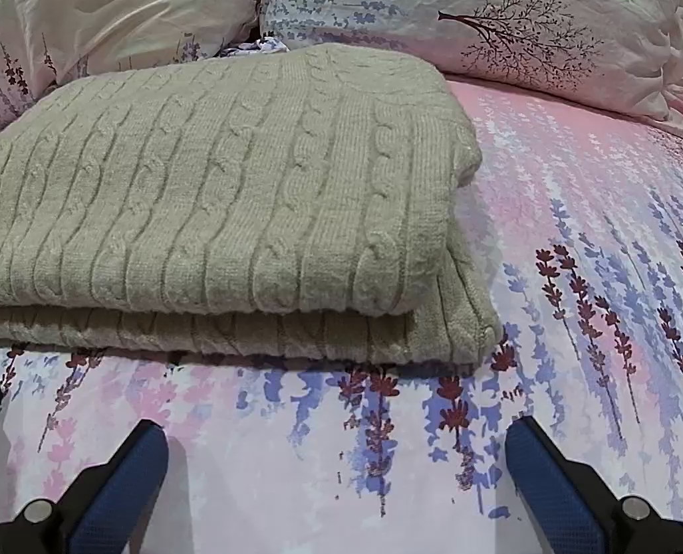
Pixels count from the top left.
How far from the camera would you say the surface at <576, 494> is? Measure in millimeters.
Answer:
67 millimeters.
Determine the additional camera distance of the surface at <584, 54> over the surface at <120, 280>. Measure in millimeters.
Answer:
154 millimeters.
Roughly how far is the surface at <512, 458> from the surface at <584, 54> in the actual scene? Measure in millimeters.
Answer:
336 millimeters.
How far away from the viewer does the surface at <292, 233> sit? Measure in millimeters.
Answer:
114 millimeters.
Let me know the depth of the surface at <202, 474>. Measure in millimeters.
Answer:
103 millimeters.
Q: distance between the surface at <576, 494> and the surface at <544, 319>? Measure in millimeters.
Answer:
87 millimeters.
In the actual world, the surface at <202, 474> is how far from the surface at <120, 280>? Measure in millimeters.
Answer:
63 millimeters.
